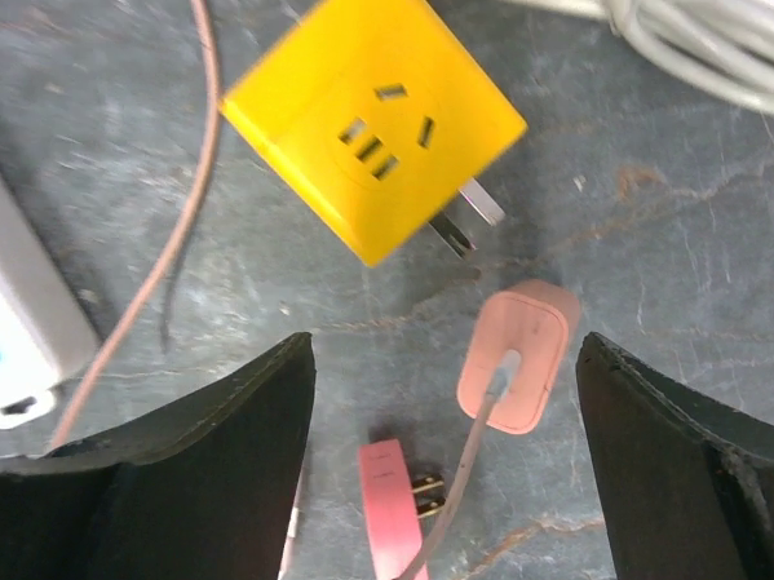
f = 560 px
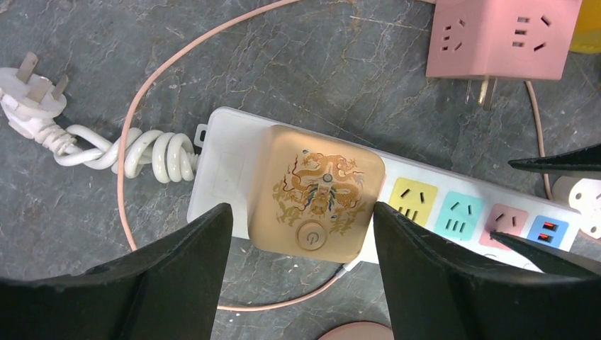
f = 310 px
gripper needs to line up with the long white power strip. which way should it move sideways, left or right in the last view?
Right
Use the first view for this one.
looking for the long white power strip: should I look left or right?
Left
